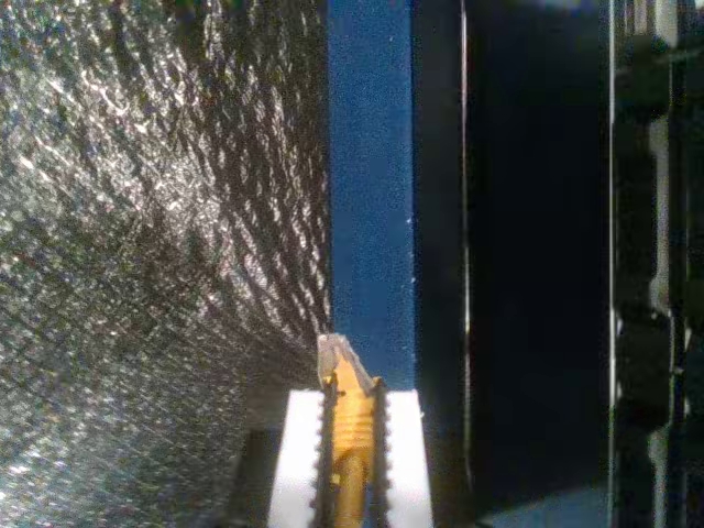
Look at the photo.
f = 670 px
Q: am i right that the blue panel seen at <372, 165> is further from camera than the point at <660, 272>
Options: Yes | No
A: Yes
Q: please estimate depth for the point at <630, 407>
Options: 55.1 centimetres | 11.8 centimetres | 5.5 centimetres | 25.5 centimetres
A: 25.5 centimetres
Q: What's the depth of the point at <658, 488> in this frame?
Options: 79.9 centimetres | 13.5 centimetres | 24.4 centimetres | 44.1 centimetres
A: 24.4 centimetres
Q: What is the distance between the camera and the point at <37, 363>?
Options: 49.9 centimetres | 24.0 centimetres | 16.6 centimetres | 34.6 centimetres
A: 24.0 centimetres
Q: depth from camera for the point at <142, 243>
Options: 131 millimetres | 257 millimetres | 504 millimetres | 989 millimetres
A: 257 millimetres
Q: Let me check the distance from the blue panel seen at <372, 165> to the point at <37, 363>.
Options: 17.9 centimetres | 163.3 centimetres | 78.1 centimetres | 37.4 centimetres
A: 17.9 centimetres
